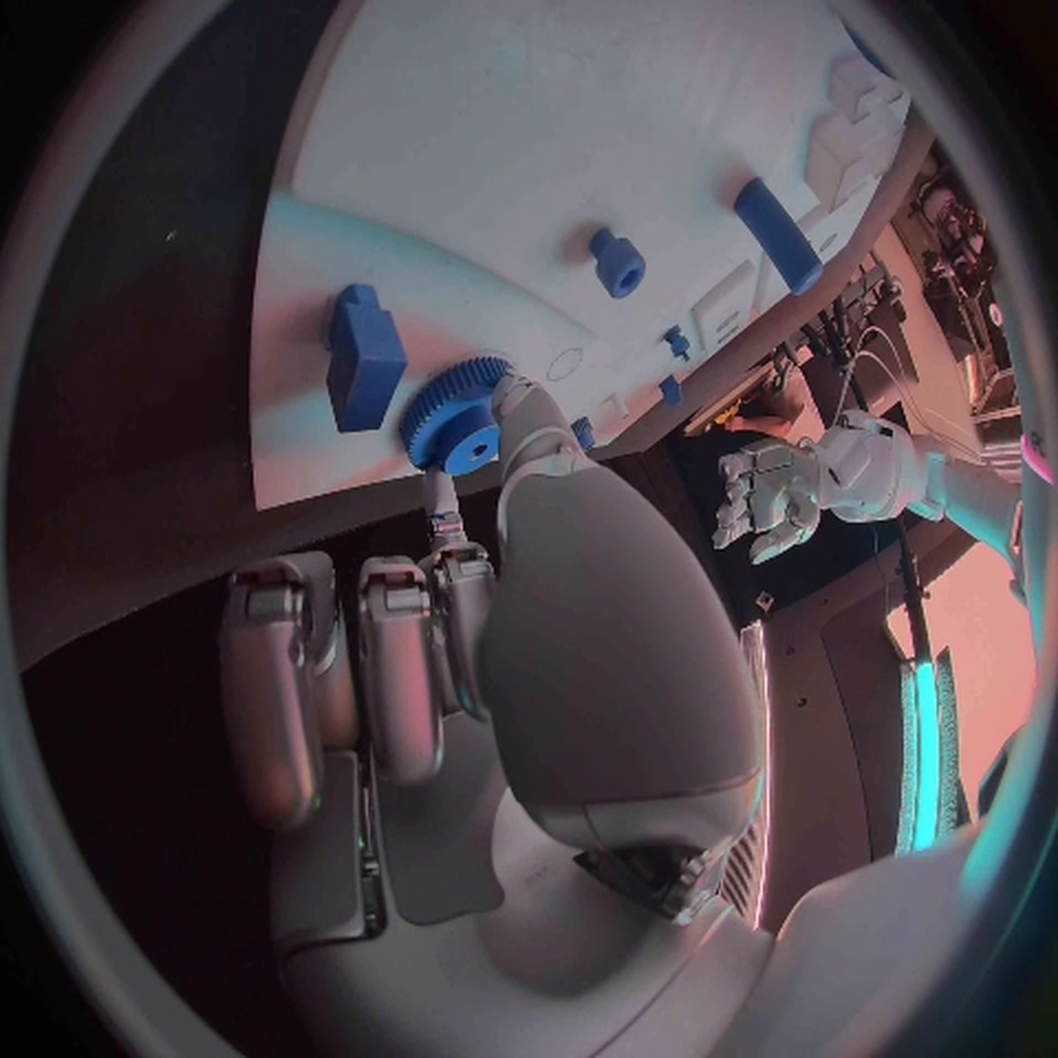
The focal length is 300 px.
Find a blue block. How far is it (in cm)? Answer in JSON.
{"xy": [369, 358], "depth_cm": 5.5}
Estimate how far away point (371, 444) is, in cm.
12.4
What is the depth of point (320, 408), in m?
0.09
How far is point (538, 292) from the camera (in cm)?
8.2
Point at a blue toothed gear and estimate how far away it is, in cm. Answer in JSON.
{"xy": [450, 424], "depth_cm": 12.9}
